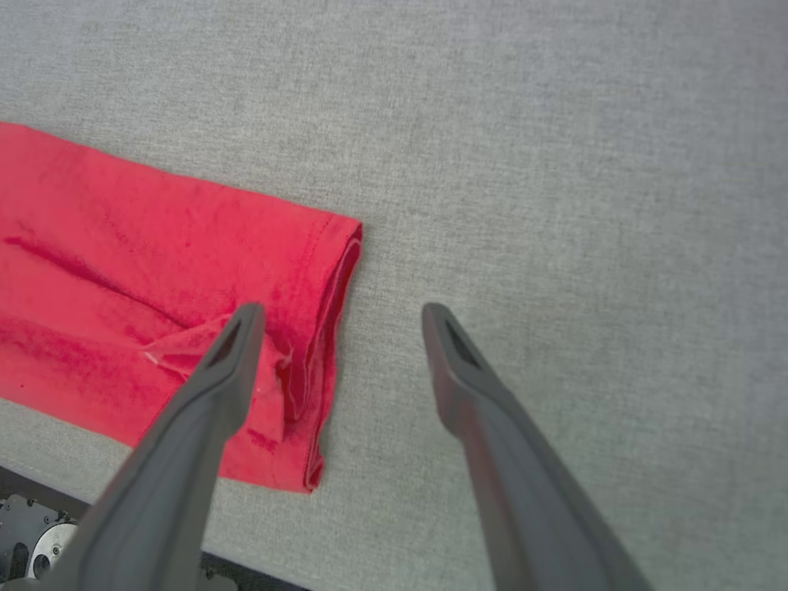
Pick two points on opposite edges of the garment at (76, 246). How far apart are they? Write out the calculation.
Physical size ≈ 12.8 cm
Edge pixels: (32, 407), (103, 153)
Size in pixels = √((103 − 32)² + (407 − 153)²) = 264 px
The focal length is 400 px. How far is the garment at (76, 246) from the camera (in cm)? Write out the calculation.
Distance from the camera = focal length × physical size ÷ size in pixels = 400 × 12.8 ÷ 264 = 19.4 cm
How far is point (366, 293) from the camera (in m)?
0.167
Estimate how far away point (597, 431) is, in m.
0.146
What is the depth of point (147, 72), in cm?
20.2
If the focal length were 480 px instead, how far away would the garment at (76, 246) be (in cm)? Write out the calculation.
Distance from the camera = focal length × physical size ÷ size in pixels = 480 × 12.8 ÷ 264 = 23.3 cm
